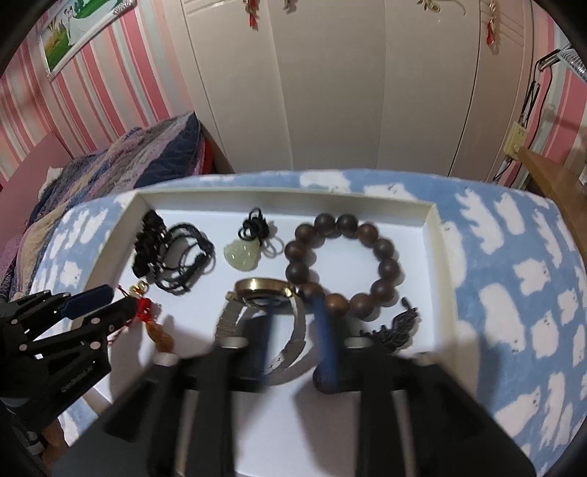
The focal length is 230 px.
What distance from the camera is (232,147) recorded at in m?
0.96

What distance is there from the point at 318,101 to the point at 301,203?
76.4 centimetres

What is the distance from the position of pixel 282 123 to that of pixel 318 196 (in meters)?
0.81

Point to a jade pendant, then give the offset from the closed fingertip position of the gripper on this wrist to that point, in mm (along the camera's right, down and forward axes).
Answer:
(240, 253), offset (-46, -26, 60)

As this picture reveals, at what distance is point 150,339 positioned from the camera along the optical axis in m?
0.16

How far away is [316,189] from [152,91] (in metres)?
1.75

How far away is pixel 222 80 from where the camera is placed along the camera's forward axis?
69.2cm

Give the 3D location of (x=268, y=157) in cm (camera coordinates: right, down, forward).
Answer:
(-11.6, -39.0, 99.9)

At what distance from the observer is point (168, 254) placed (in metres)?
0.20

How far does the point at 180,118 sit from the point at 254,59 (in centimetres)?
69.0

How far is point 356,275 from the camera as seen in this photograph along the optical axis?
6.96 inches

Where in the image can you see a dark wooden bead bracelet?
[345,264]

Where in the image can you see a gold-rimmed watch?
(262,294)

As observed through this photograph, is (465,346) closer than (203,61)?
Yes

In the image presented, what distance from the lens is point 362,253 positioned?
0.19 m

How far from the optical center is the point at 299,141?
36.33 inches

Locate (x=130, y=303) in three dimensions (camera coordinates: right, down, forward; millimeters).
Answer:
(-128, 49, 138)

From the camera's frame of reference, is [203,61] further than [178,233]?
Yes

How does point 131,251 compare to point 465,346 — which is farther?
point 131,251

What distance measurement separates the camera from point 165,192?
0.723 ft
